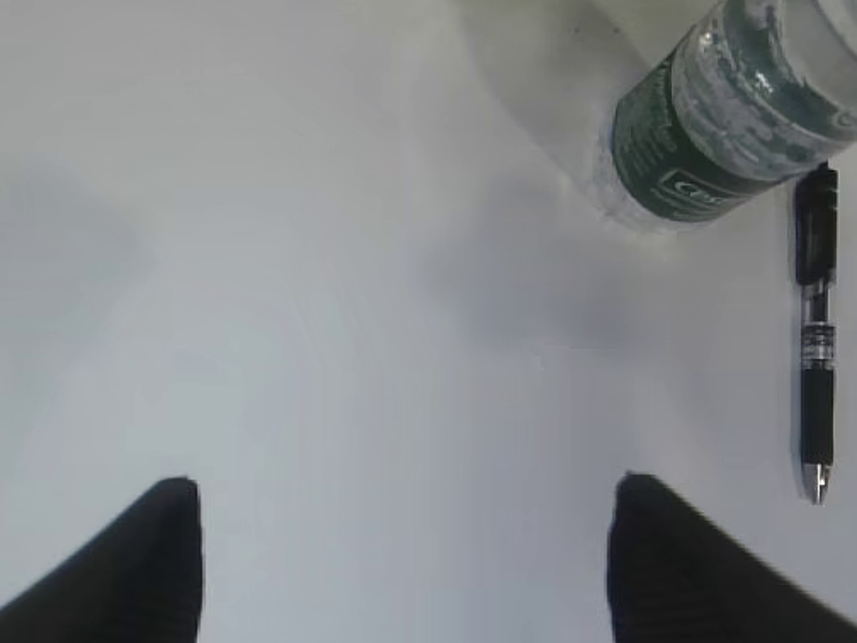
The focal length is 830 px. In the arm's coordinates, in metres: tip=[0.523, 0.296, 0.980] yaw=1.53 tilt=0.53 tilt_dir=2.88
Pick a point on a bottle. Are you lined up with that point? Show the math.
Bottle: pixel (817, 50)
Where the gripper would land: (332, 475)
Gap right in the image ≈ 0.119 m
Gap up in the image ≈ 0.117 m
Image right, in the arm's axes = (cos(yaw), sin(yaw)) = (cos(1.53), sin(1.53)) = (0.041, 0.999)
Image up, in the arm's axes = (-sin(yaw), cos(yaw)) = (-0.999, 0.041)
Move = gap right * image right + gap up * image up = 0.119 * (0.041, 0.999) + 0.117 * (-0.999, 0.041) = (-0.112, 0.124) m
Target = tip + move = (0.523, 0.296) + (-0.112, 0.124) = (0.411, 0.420) m
Length of the move = sqrt((-0.112)^2 + 0.124^2) = 0.167 m
Lined up (within 0.02 m)? 0.167 >= 0.02, so no
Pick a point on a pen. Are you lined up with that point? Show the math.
Pen: pixel (817, 191)
Where the gripper would land: (332, 475)
Gap right in the image ≈ 0.200 m
Gap up in the image ≈ 0.118 m
Image right, in the arm's axes = (cos(yaw), sin(yaw)) = (cos(1.53), sin(1.53)) = (0.041, 0.999)
Image up, in the arm's axes = (-sin(yaw), cos(yaw)) = (-0.999, 0.041)
Move = gap right * image right + gap up * image up = 0.200 * (0.041, 0.999) + 0.118 * (-0.999, 0.041) = (-0.110, 0.205) m
Target = tip + move = (0.523, 0.296) + (-0.110, 0.205) = (0.413, 0.501) m
Length of the move = sqrt((-0.110)^2 + 0.205^2) = 0.233 m
Lined up (within 0.02 m)? 0.233 >= 0.02, so no
